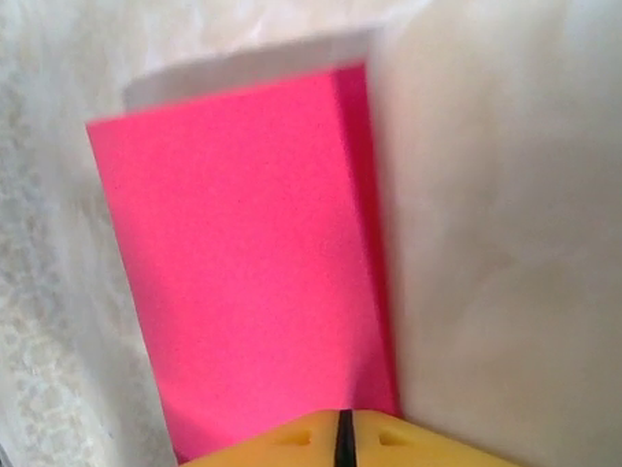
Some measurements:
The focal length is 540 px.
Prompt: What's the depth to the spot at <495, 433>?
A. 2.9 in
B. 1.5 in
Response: A

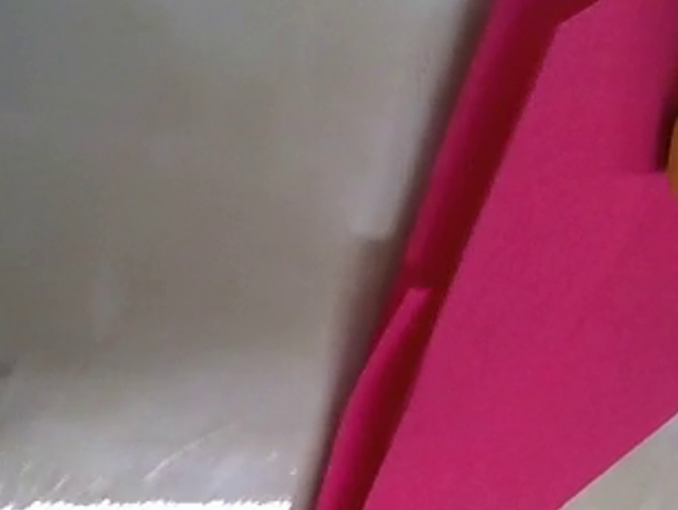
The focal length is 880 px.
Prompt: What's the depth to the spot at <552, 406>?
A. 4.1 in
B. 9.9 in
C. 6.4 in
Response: C

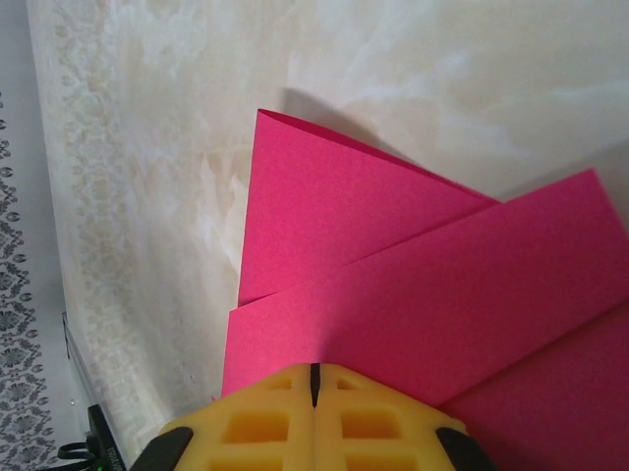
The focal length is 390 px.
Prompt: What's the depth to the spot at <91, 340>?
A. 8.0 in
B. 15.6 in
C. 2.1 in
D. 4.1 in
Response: B

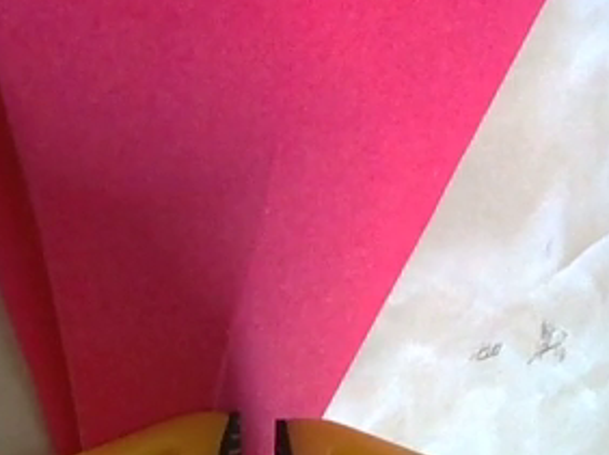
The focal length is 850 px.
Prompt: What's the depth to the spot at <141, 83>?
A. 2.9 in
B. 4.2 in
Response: A

